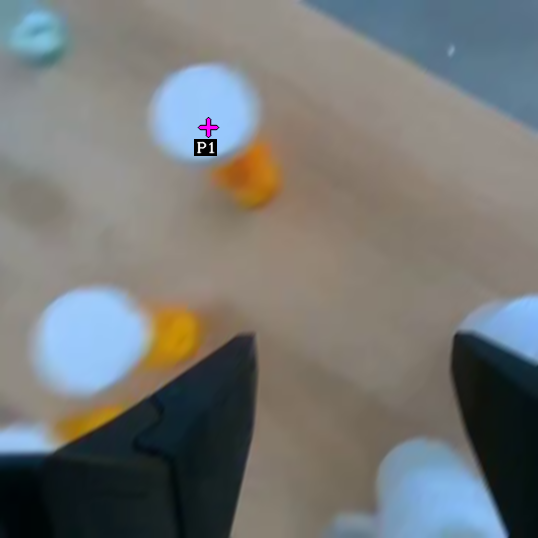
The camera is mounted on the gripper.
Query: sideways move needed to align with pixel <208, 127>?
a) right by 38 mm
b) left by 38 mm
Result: b)
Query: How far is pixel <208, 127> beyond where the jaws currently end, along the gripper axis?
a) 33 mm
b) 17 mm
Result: a)
